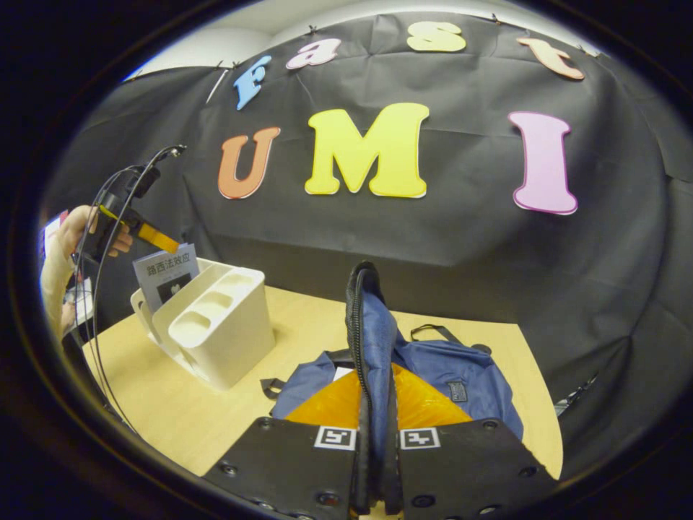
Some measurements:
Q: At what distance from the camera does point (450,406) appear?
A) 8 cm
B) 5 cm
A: A) 8 cm
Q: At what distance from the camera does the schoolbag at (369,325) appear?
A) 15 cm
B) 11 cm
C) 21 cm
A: A) 15 cm
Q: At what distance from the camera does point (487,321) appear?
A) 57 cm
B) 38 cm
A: A) 57 cm
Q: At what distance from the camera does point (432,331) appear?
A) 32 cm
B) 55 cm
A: B) 55 cm
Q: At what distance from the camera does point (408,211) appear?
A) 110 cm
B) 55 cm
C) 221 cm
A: B) 55 cm
